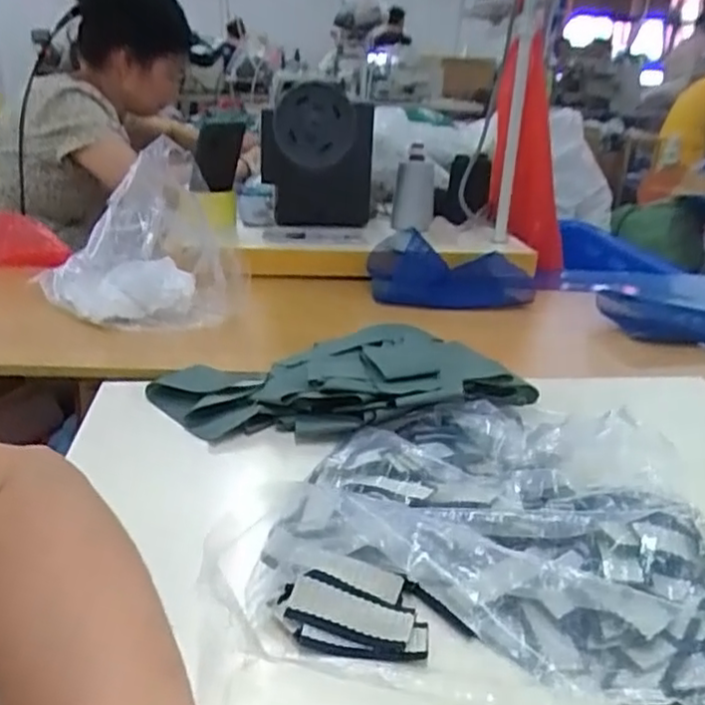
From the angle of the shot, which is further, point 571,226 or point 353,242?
point 571,226

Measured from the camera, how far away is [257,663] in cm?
31.3

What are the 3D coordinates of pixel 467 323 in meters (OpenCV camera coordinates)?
(0.142, -0.036, 0.848)

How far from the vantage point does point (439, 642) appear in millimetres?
330

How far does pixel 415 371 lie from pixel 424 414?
0.167 ft

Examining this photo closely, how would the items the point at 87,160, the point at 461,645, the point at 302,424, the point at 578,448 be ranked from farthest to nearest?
the point at 87,160 → the point at 302,424 → the point at 578,448 → the point at 461,645

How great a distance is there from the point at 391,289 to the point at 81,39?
0.795 meters

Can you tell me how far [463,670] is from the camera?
0.316 m

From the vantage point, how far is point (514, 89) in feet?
3.465

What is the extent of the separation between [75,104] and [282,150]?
48.5 cm

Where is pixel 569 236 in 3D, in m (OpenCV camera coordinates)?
(0.655, -0.351, 2.082)

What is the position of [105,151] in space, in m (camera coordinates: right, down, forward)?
(-0.439, -0.356, 1.220)

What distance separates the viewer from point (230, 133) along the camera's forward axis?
3.353ft

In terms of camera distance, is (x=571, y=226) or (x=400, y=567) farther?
(x=571, y=226)

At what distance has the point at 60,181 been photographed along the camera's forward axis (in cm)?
124.7

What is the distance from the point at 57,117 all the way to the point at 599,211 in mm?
1677

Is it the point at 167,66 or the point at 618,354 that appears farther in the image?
the point at 167,66

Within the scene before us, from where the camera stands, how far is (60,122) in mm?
1237

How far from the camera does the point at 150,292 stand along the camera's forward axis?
705 millimetres

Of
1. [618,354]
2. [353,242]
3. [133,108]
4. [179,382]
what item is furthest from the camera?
[133,108]

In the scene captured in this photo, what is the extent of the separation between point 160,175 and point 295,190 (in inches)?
14.97

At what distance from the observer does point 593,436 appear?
16.98 inches

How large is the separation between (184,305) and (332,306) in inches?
12.38
